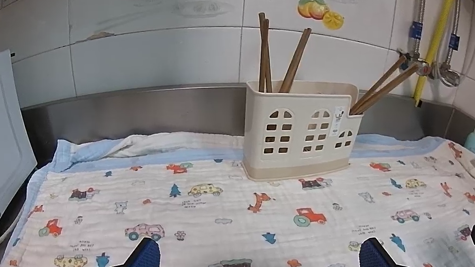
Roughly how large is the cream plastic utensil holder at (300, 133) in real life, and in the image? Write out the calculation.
Real size ~ 15.7 cm
Edges: (302, 177), (303, 81)
Size in the image = sqrt((303 - 302)**2 + (177 - 81)**2) = 96 px
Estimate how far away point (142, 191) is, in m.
0.344
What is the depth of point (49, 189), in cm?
31.5
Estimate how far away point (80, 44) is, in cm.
32.7
